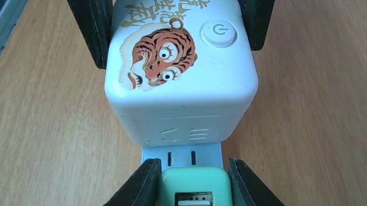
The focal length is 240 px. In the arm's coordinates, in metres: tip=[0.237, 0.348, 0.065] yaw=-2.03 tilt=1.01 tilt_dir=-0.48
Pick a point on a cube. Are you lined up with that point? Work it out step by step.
Cube: pixel (179, 72)
Where the gripper would land if lowered straight down: (193, 172)
Error right in the image ≈ -0.006 m
Error up in the image ≈ 0.027 m
Image right, in the arm's axes = (cos(yaw), sin(yaw)) = (cos(-2.03), sin(-2.03)) = (-0.443, -0.896)
Image up, in the arm's axes = (-sin(yaw), cos(yaw)) = (0.896, -0.443)
Move = error right * image right + error up * image up = -0.006 * (-0.443, -0.896) + 0.027 * (0.896, -0.443) = (0.027, -0.007) m
Goal = tip + move = (0.237, 0.348) + (0.027, -0.007) = (0.264, 0.341) m
Length of the move = sqrt(0.027^2 + (-0.007)^2) = 0.028 m
Lined up (within 0.02 m)? 0.028 >= 0.02, so no
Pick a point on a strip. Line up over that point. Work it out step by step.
Strip: pixel (182, 157)
Where the gripper would land if lowered straight down: (193, 172)
Error right in the image ≈ -0.005 m
Error up in the image ≈ 0.013 m
Image right, in the arm's axes = (cos(yaw), sin(yaw)) = (cos(-2.03), sin(-2.03)) = (-0.443, -0.896)
Image up, in the arm's axes = (-sin(yaw), cos(yaw)) = (0.896, -0.443)
Move = error right * image right + error up * image up = -0.005 * (-0.443, -0.896) + 0.013 * (0.896, -0.443) = (0.014, -0.001) m
Goal = tip + move = (0.237, 0.348) + (0.014, -0.001) = (0.251, 0.347) m
Length of the move = sqrt(0.014^2 + (-0.001)^2) = 0.014 m
Lined up before the move (within 0.02 m)? 0.014 < 0.02, so yes
